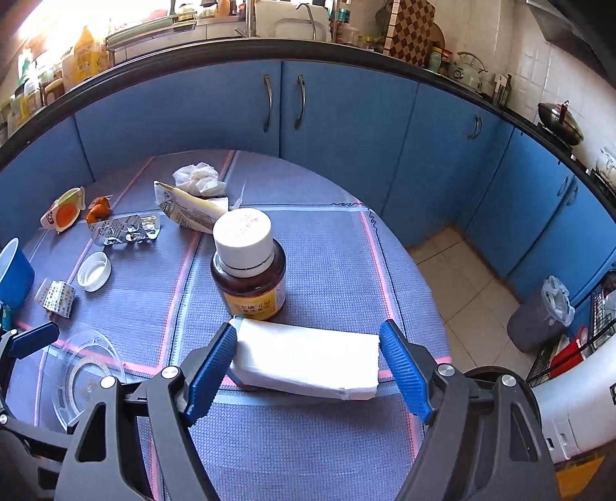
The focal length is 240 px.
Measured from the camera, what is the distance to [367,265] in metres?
0.19

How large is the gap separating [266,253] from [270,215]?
115 mm

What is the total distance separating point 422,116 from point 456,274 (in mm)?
794

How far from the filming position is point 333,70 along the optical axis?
346mm

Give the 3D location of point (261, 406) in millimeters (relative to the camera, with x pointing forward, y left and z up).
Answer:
(118, 27, -84)

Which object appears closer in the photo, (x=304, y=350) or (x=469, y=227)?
(x=304, y=350)

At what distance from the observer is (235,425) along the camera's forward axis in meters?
0.11

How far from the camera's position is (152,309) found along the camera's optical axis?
0.491ft

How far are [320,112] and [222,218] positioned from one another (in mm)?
414

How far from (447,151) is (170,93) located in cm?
84.1

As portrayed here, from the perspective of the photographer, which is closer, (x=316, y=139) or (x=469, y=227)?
(x=316, y=139)

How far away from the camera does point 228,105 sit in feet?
1.06

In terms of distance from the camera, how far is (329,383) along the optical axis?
0.327ft

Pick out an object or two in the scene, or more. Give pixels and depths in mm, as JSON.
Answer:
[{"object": "white packet", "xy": [308, 358], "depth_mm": 109}]

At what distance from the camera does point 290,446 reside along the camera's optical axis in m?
0.10

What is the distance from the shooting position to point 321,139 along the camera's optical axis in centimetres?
46.4

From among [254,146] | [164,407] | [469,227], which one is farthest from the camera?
[469,227]

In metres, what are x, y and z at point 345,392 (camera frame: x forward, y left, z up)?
(0.098, -0.018, -0.061)
